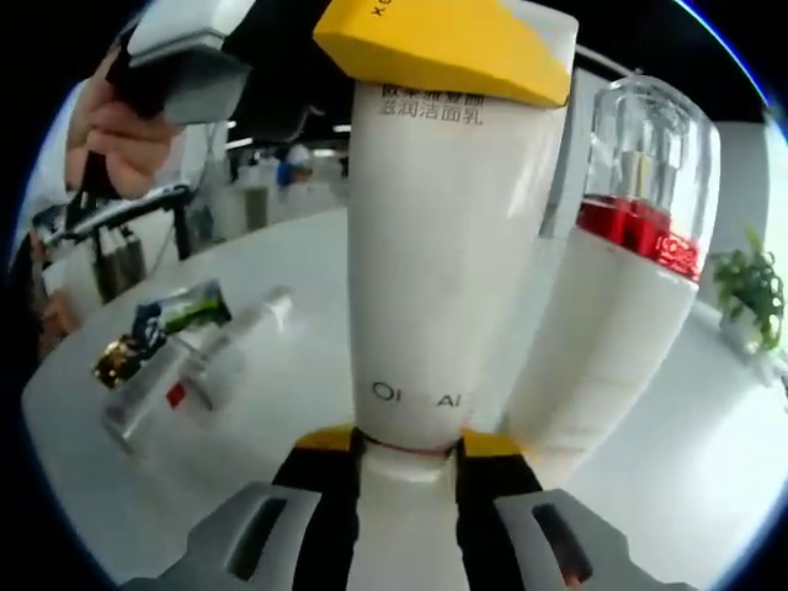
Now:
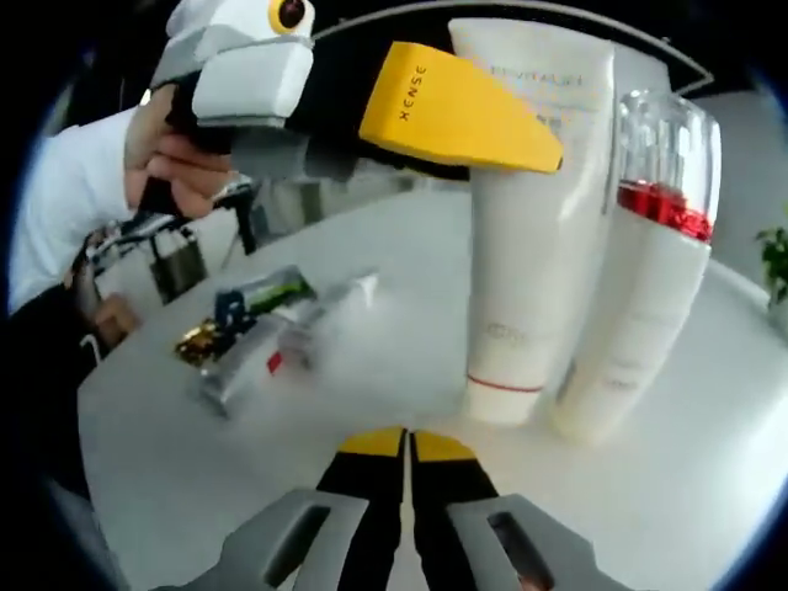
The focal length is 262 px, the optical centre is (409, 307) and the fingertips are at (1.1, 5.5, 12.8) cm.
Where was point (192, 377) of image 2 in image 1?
[105, 401]
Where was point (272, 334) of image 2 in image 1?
[173, 363]
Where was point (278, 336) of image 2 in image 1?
[179, 367]
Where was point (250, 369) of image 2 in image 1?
[152, 402]
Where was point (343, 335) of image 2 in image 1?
[248, 370]
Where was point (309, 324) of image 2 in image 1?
[209, 356]
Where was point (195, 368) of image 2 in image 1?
[109, 391]
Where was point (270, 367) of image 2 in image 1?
[171, 401]
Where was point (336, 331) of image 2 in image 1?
[240, 365]
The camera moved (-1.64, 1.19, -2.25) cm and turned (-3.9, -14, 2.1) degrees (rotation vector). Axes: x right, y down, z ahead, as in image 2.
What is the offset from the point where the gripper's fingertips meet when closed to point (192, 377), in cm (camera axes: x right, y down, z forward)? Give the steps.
Same point in image 1: (105, 401)
Lens distortion: too large to triangulate
Estimated depth ≈ 15.6 cm
Right of the camera ≈ -18.1 cm
Down from the camera ≈ 5.8 cm
From the fingertips = (right, down, depth) - fingertips = (-18.1, 5.8, 15.6) - (1.1, 5.5, 12.8) = (-19.2, 0.3, 2.8) cm
Between the fingers? no
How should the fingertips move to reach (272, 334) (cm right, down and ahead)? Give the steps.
Same point in image 1: (173, 363)
Lens distortion: too large to triangulate
Estimated depth ≈ 16.1 cm
Right of the camera ≈ -9.4 cm
Down from the camera ≈ 1.8 cm
From the fingertips = (right, down, depth) - fingertips = (-9.4, 1.8, 16.1) - (1.1, 5.5, 12.8) = (-10.5, -3.7, 3.3) cm
Between the fingers? no
